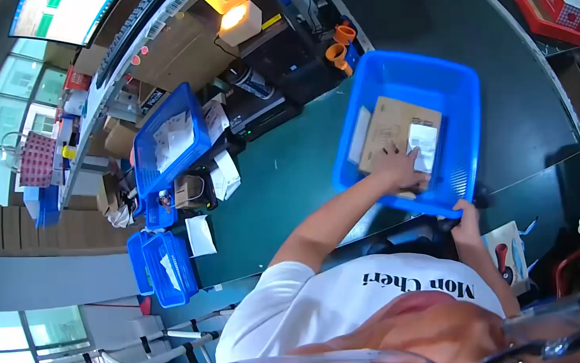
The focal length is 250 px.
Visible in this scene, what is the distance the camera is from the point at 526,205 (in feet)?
1.481

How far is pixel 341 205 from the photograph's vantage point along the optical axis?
458 mm

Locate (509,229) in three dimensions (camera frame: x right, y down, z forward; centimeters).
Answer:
(59.7, 12.3, 46.2)

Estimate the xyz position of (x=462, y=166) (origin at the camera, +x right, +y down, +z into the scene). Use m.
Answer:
(0.442, -0.048, 0.519)

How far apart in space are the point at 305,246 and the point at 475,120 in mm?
540

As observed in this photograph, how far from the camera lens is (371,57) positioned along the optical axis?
64.7 centimetres

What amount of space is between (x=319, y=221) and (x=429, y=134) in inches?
15.97

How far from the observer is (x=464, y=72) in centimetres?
51.5

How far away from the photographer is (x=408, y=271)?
0.277 m

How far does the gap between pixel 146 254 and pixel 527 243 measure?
1.650 meters

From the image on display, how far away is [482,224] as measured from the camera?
0.487m

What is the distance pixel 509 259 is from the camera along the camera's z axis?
44.9 centimetres

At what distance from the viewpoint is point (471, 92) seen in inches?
19.95

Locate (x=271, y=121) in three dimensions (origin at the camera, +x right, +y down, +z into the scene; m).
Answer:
(-0.071, -0.220, 0.891)

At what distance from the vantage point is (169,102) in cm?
99.7

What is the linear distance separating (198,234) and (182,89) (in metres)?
0.652

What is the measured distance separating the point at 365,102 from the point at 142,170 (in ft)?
3.317

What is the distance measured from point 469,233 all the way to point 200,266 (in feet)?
3.584
